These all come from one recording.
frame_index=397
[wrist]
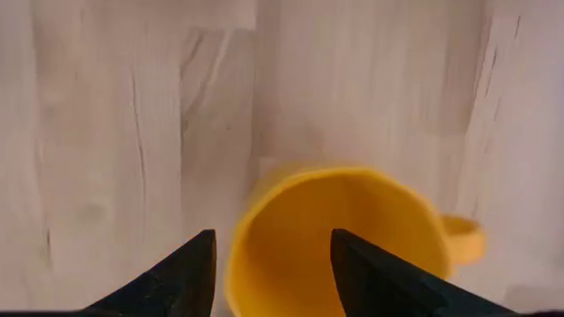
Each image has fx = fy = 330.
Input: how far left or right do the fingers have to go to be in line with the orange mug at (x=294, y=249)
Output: The left/right displacement of the orange mug at (x=294, y=249) relative to the tool tip is 22 millimeters to the right.
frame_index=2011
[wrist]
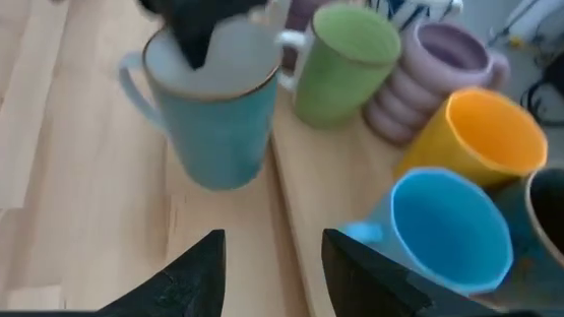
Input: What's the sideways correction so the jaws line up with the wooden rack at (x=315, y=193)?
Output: The TCP must translate sideways to align with the wooden rack at (x=315, y=193), by 58 millimeters to the right.
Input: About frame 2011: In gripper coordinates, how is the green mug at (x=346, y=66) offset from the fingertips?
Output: Using the gripper's own axes, the move from the fingertips to the green mug at (x=346, y=66) is 75 millimeters to the right, 52 millimeters up and 207 millimeters forward.
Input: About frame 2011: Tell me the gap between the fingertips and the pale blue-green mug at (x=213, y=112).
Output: From the fingertips, the distance to the pale blue-green mug at (x=213, y=112) comes to 136 millimeters.
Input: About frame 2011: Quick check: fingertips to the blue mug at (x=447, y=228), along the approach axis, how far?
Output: Counting only the direction the gripper points, the blue mug at (x=447, y=228) is ahead of the jaw tips by 133 millimeters.
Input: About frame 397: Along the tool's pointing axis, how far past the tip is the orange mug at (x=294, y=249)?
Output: The approach-axis offset between the TCP and the orange mug at (x=294, y=249) is 100 millimeters.
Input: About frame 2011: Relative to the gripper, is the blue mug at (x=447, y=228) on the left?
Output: no
